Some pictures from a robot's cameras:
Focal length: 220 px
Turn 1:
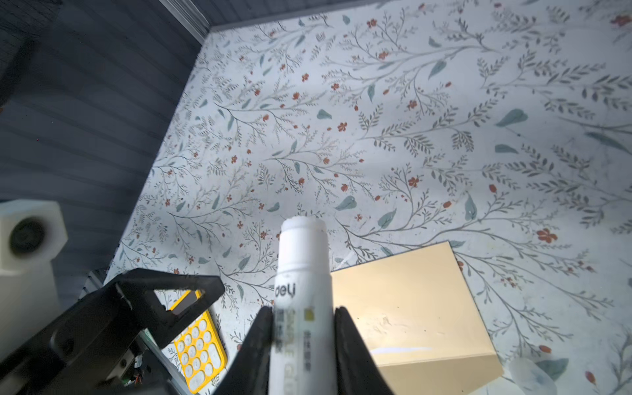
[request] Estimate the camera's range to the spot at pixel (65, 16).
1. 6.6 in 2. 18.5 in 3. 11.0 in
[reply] 2. 18.5 in
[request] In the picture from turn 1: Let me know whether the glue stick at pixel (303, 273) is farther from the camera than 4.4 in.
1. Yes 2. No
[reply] 2. No
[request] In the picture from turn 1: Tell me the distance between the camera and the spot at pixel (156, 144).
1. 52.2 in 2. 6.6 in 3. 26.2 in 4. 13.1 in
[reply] 3. 26.2 in
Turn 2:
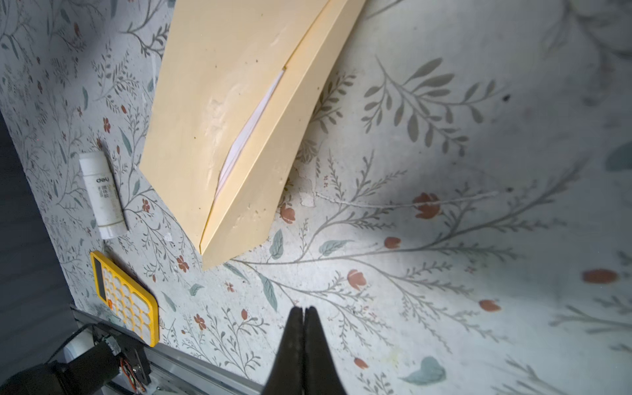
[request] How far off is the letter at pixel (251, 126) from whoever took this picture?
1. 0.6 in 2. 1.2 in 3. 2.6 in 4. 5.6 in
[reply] 4. 5.6 in
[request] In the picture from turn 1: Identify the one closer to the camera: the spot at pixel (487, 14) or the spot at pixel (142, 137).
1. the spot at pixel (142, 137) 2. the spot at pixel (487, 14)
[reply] 2. the spot at pixel (487, 14)
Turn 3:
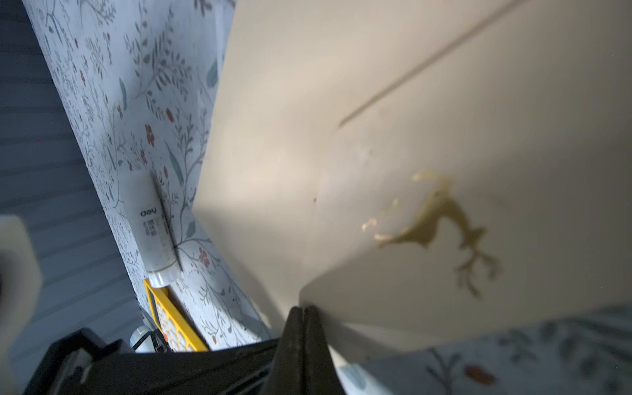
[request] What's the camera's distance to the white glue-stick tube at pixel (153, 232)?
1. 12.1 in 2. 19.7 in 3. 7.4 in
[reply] 3. 7.4 in
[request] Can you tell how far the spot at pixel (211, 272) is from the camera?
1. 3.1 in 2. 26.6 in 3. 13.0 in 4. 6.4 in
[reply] 4. 6.4 in
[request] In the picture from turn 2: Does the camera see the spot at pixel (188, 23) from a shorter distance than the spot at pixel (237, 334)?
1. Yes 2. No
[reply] 1. Yes
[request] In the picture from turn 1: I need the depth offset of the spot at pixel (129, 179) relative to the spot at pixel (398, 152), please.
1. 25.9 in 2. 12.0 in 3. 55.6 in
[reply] 2. 12.0 in
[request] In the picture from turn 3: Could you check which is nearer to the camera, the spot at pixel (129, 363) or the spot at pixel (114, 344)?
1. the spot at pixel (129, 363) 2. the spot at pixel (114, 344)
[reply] 1. the spot at pixel (129, 363)
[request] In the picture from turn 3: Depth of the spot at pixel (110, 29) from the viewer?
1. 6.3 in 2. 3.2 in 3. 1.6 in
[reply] 1. 6.3 in
